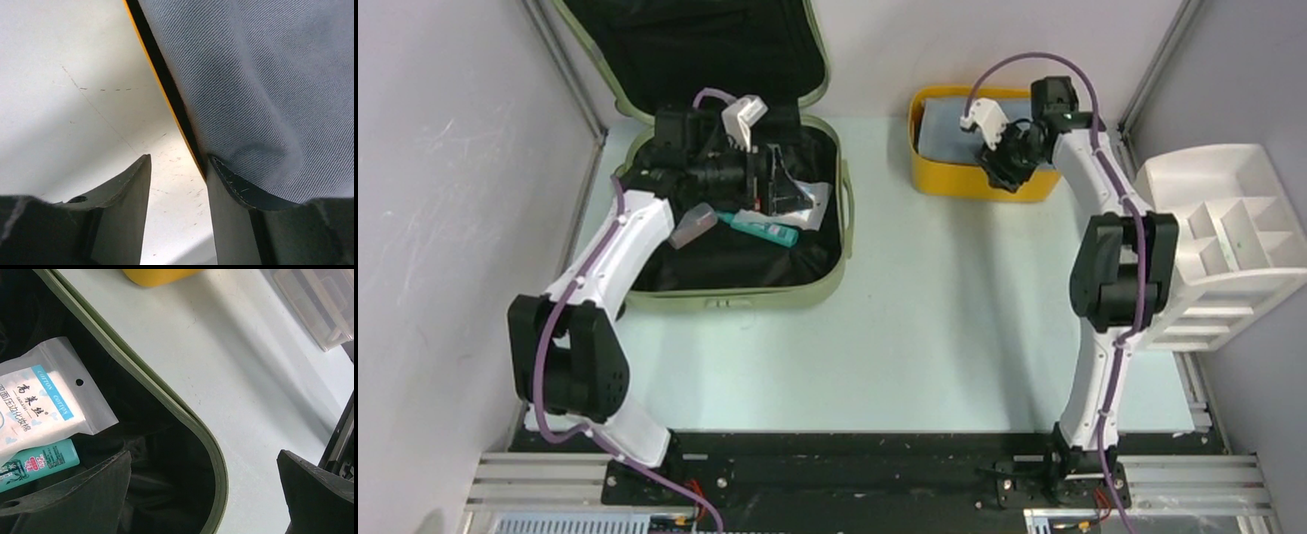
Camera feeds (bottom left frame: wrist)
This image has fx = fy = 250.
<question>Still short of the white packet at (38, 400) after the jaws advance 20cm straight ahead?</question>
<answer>No</answer>
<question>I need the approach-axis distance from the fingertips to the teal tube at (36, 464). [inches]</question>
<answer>Around 2.0in</answer>
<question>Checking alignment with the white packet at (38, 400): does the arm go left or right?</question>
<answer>Left</answer>
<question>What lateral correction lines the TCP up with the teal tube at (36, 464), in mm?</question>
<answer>180mm to the left</answer>
